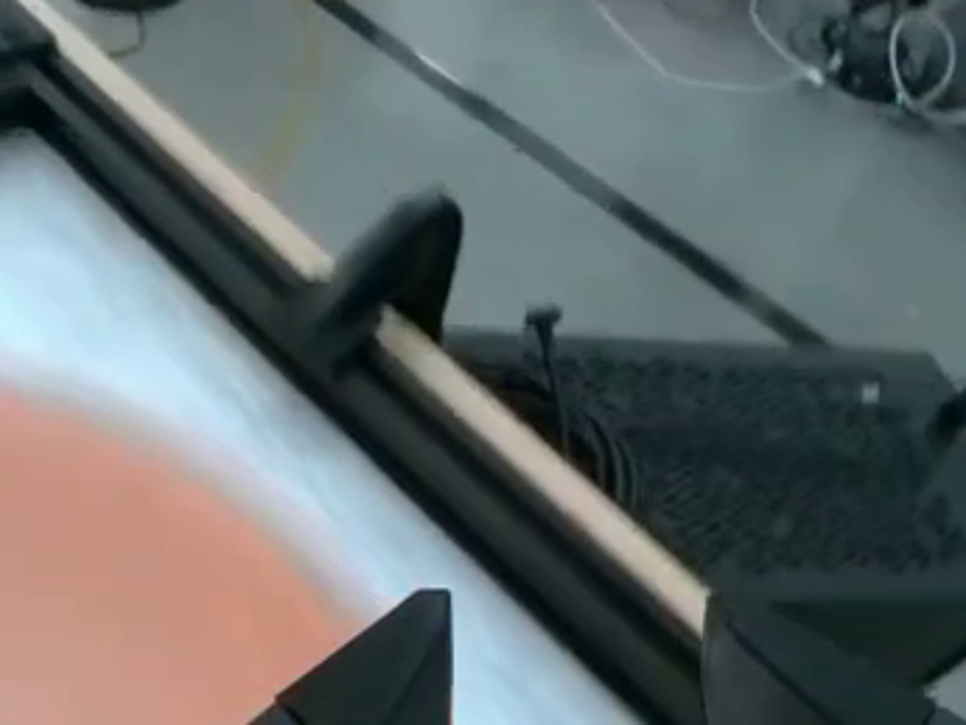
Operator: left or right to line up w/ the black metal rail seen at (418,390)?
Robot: left
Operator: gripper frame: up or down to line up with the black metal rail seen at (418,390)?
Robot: down
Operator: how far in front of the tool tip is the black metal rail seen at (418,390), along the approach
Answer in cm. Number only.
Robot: 20.4
